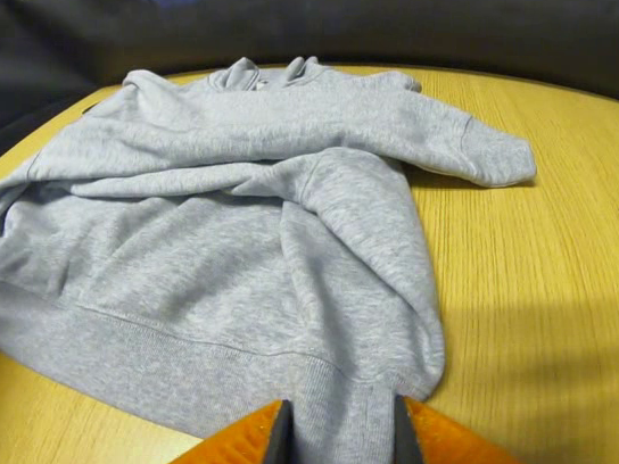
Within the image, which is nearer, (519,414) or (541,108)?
(519,414)

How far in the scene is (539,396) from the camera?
5.12 inches

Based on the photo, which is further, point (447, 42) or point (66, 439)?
point (447, 42)

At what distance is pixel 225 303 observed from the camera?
18.5 centimetres

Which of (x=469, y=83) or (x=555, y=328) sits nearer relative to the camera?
(x=555, y=328)

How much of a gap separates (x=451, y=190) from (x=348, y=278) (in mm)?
117

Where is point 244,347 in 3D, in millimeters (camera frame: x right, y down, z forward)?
(-32, 62, 164)

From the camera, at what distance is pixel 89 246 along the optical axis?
218mm

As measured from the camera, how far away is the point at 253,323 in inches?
6.82

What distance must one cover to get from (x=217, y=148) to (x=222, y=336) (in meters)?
0.148

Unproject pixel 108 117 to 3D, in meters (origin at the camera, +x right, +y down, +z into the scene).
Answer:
(-0.192, -0.125, 0.293)

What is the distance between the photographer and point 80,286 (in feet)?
0.656

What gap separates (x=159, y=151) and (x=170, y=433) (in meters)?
0.218

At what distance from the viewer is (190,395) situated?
149 mm

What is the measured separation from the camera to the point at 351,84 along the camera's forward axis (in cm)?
34.5

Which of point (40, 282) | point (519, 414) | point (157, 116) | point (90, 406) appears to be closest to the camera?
point (519, 414)

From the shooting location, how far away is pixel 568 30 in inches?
13.49

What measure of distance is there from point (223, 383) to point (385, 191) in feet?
0.490

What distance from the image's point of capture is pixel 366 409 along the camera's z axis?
0.132 m

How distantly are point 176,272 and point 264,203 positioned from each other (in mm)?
78

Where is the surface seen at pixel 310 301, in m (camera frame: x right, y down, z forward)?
(0.000, 0.037, 0.166)

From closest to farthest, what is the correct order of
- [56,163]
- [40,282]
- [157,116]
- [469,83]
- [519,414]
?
[519,414] → [40,282] → [56,163] → [157,116] → [469,83]

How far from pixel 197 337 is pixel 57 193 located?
0.245 m
